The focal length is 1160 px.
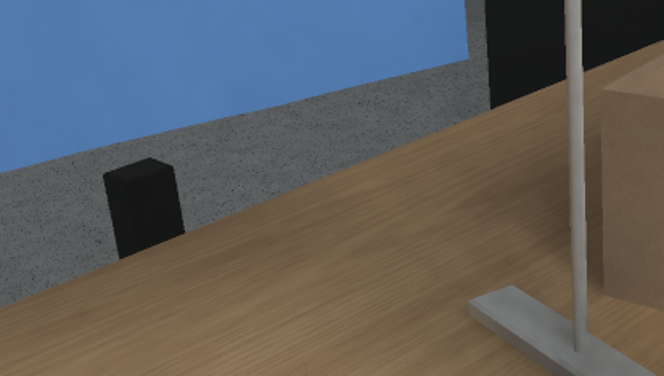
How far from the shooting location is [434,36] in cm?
45.7

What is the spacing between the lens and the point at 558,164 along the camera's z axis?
820mm

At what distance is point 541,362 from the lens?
22.38 inches

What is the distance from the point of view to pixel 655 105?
0.570 meters

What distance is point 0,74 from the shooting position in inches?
15.23

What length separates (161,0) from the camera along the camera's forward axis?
1.328 ft
